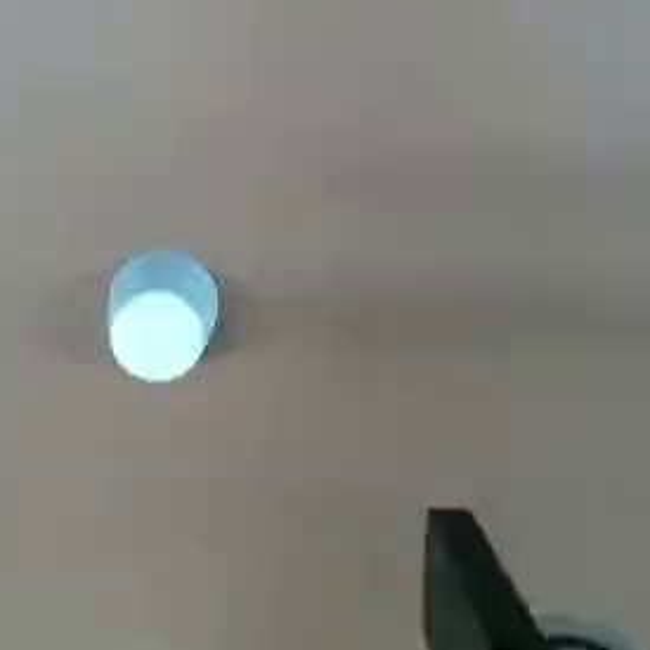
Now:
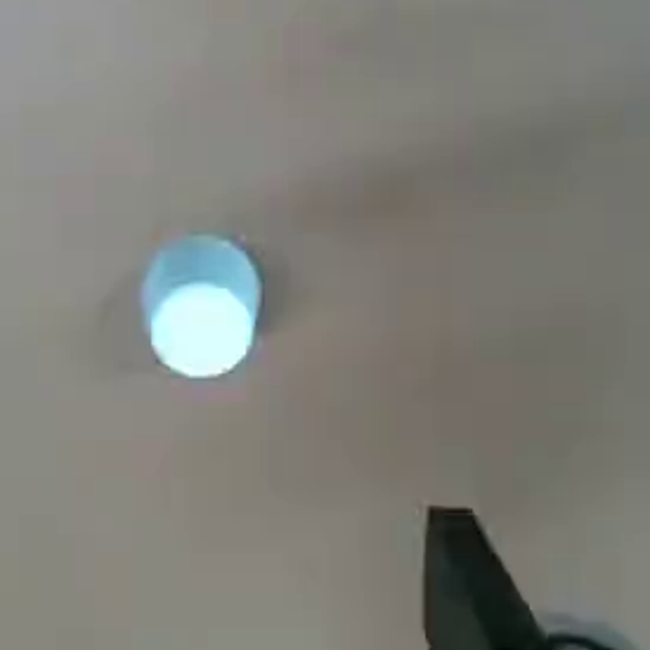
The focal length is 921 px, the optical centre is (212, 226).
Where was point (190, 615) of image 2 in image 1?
[54, 602]
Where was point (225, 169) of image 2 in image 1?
[221, 200]
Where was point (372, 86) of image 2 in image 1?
[374, 168]
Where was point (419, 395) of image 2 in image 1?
[329, 461]
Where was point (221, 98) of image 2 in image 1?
[237, 135]
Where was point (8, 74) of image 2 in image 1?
[54, 52]
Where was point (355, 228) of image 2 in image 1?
[319, 290]
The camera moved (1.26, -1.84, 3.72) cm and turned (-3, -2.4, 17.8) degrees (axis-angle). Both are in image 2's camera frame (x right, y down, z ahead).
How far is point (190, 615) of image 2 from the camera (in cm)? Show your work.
Match in image 1: (54, 602)
Lens distortion: small
With the camera's turn undone = (54, 602) rotated by (3, 2.4, -17.8) degrees = (208, 570)
Parallax in y = 570 − 615 = -45 px
Pixels from centre = 570 − 226 = 344 px
Depth = (focal length × move down − pixels from centre × move ahead) / parallax = (921 × (-1.84) − 344 × 3.72) / (-45) = (-1694.64 − 1279.68) / (-45) = -2974.32 / (-45) = 66.1 cm
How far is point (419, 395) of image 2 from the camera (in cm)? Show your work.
Match in image 1: (329, 461)
Lens distortion: small
With the camera's turn undone = (329, 461) rotated by (3, 2.4, -17.8) degrees = (425, 360)
Parallax in y = 360 − 395 = -35 px
Pixels from centre = 360 − 226 = 134 px
Depth = (focal length × move down − pixels from centre × move ahead) / parallax = (921 × (-1.84) − 134 × 3.72) / (-35) = (-1694.64 − 498.48) / (-35) = -2193.12 / (-35) = 62.7 cm
